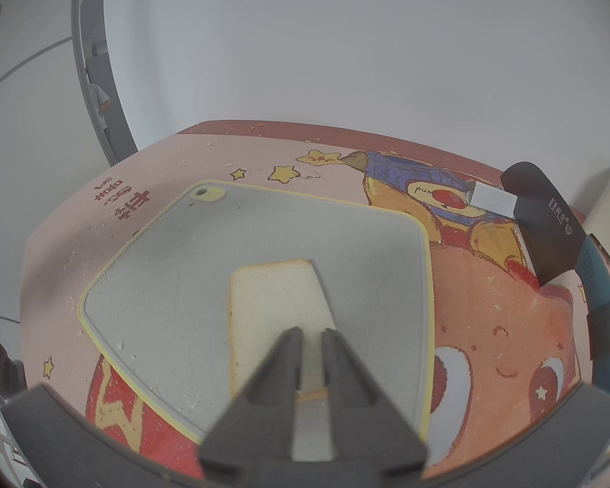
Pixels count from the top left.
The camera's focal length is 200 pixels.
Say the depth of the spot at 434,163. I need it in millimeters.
251mm
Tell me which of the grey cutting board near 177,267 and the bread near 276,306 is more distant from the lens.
the grey cutting board
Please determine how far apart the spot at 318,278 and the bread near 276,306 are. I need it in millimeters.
34mm
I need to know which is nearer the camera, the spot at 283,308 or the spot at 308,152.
the spot at 283,308
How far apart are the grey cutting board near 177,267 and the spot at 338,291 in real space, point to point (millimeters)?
121mm
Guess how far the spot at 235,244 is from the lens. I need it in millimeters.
151mm
